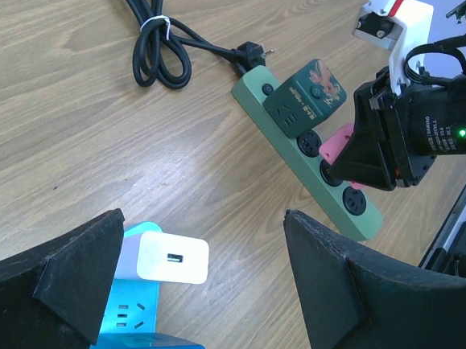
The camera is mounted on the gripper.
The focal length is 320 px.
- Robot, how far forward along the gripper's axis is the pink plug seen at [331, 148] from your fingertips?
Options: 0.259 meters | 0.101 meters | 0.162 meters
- 0.162 meters
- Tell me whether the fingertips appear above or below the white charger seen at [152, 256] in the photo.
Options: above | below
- above
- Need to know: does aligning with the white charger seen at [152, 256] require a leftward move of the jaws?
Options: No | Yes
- Yes
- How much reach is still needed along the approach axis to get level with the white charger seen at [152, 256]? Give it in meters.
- 0.009 meters.
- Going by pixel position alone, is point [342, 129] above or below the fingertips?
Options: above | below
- above
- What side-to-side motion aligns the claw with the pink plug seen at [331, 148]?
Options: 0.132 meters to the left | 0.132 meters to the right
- 0.132 meters to the right
